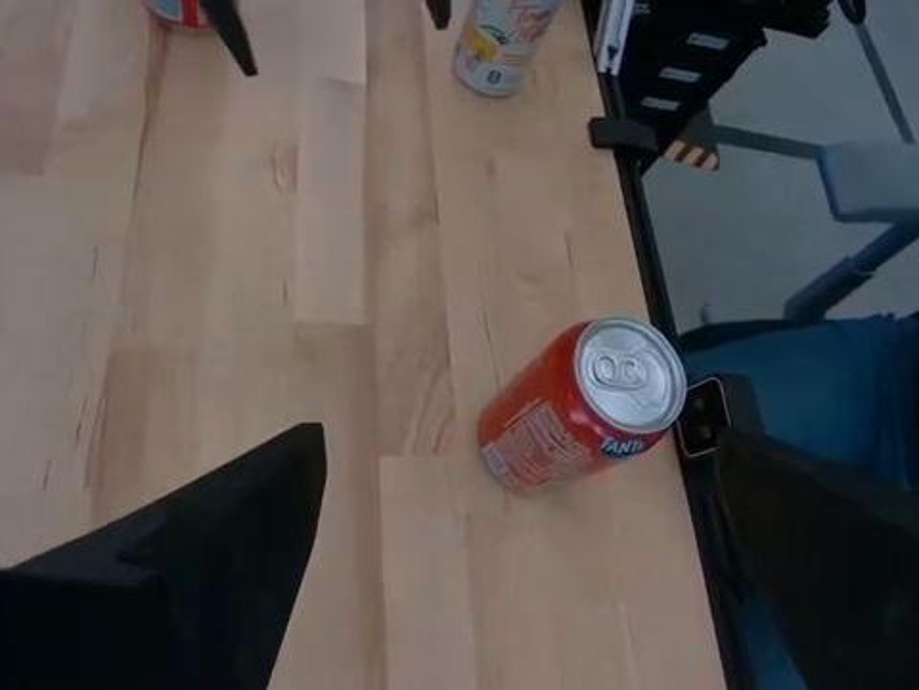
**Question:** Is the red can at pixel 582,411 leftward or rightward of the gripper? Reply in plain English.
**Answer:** Hmm, right.

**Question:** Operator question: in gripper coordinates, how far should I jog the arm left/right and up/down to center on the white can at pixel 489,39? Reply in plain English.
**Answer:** The in-plane displacement from the gripper axis to the white can at pixel 489,39 amounts to 0.005 meters to the left and 0.113 meters up.

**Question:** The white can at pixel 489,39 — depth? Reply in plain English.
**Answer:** 0.430 meters.

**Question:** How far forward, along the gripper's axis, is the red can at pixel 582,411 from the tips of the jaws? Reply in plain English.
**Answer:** About 0.142 meters, forward only.

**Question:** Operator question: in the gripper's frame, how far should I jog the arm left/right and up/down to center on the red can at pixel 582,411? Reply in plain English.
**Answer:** In the tool frame, pointing the fingers straight at the red can at pixel 582,411 calls for a shift of 0.033 meters to the right and 0.058 meters down.

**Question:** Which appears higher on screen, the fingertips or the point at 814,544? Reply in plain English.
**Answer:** The fingertips are higher in the image.

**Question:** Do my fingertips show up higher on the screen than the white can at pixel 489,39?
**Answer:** No.

